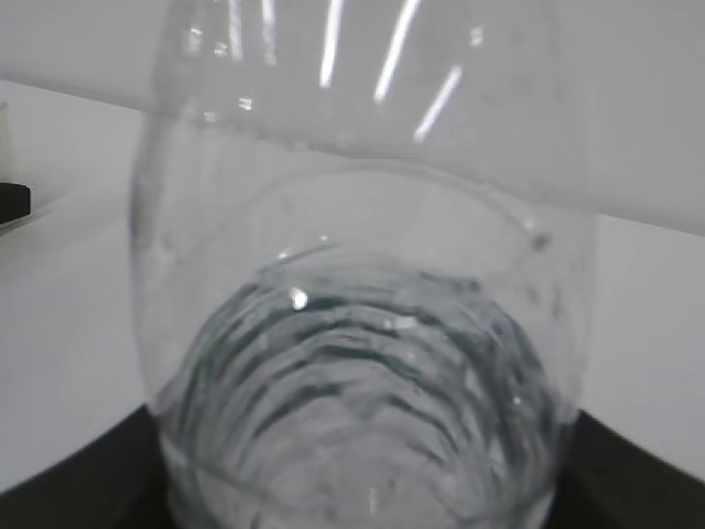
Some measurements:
Could you check which is nearer to the camera, the spot at pixel (654, 443) or the spot at pixel (575, 162)? Tell me briefly.
the spot at pixel (654, 443)
Judge whether the spot at pixel (134, 42) lies more than 30 inches away from the camera. (Y/N)
N
How far is the spot at pixel (586, 31) from me, looking through this camera? Measure in inches. Tell me briefly.
15.1 inches or so.
The spot at pixel (129, 255) from the spot at pixel (599, 112), distance? Measure in inches. Tell me briefly.
It comes to 13.9 inches.
